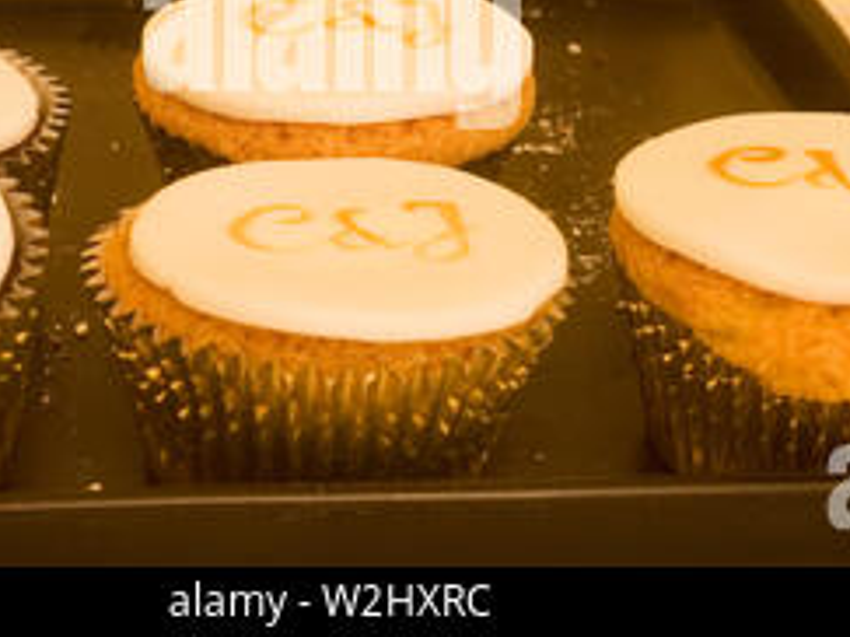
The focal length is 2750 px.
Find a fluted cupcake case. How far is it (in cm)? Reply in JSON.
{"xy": [313, 397], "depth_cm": 42.1}
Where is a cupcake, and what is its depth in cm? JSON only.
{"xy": [327, 316], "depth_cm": 41.3}
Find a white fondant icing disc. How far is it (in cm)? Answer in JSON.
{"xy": [351, 250], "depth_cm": 42.9}
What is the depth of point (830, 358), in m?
0.419
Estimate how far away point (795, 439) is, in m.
0.432
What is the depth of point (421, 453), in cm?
43.2
